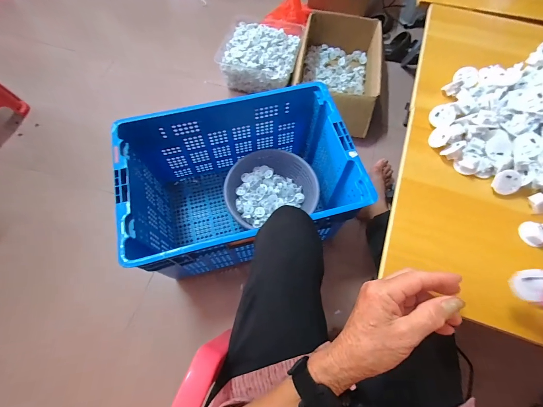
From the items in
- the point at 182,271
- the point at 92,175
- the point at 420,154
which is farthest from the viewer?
the point at 92,175

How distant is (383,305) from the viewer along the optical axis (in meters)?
0.249

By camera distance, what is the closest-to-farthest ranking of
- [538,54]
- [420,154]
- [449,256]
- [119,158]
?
1. [449,256]
2. [420,154]
3. [538,54]
4. [119,158]

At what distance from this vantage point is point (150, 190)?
782mm

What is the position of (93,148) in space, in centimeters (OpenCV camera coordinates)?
(-84.1, -26.0, 130.9)

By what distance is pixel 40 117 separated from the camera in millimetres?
1133

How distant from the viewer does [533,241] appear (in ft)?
1.094

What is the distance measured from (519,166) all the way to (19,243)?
144.6 centimetres

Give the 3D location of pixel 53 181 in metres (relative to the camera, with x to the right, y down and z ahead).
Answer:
(-0.909, -0.091, 1.151)

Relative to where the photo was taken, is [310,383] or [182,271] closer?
[310,383]

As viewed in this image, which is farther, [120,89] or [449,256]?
[120,89]

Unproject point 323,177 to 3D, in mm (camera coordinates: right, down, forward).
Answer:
(169, -82, 875)

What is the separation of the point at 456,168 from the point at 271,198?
574mm

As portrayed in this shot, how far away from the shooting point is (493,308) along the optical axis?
1.012 ft

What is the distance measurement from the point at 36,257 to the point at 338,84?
139.7 cm

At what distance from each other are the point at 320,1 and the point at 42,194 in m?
1.469

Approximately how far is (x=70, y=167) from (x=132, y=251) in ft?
2.895

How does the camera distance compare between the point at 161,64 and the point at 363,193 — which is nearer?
the point at 363,193

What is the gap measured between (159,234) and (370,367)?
25.99 inches

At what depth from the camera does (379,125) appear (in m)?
1.035

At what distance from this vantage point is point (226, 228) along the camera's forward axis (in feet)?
2.999

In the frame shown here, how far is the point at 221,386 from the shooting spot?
1.229ft

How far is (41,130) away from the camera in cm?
112.2
